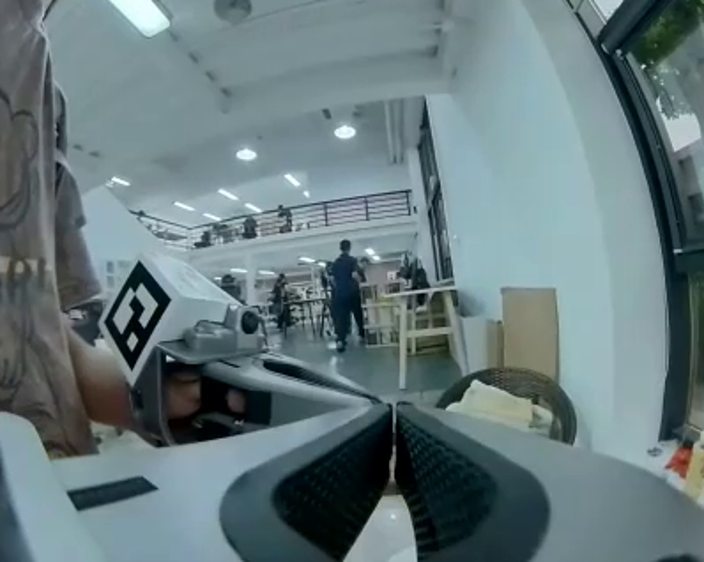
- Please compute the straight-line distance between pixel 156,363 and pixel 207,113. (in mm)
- about 2738 millimetres
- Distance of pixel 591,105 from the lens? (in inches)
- about 22.1 inches
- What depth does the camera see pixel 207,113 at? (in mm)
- about 2058 millimetres
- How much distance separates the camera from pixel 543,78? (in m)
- about 0.674 metres
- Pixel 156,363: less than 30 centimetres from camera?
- yes
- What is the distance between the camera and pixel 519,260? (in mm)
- about 1224 millimetres
